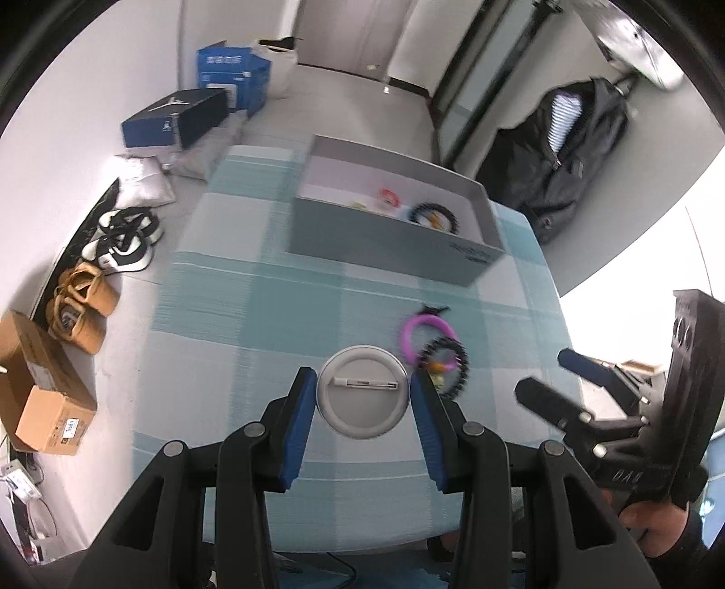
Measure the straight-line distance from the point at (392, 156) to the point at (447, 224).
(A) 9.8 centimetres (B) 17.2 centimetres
A
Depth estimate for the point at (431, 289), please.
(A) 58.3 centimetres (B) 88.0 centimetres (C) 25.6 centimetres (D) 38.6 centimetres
C
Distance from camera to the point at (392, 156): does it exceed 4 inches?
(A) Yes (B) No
A
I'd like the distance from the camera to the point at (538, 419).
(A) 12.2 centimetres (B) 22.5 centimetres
B
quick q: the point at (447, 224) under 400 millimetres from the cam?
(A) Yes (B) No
A
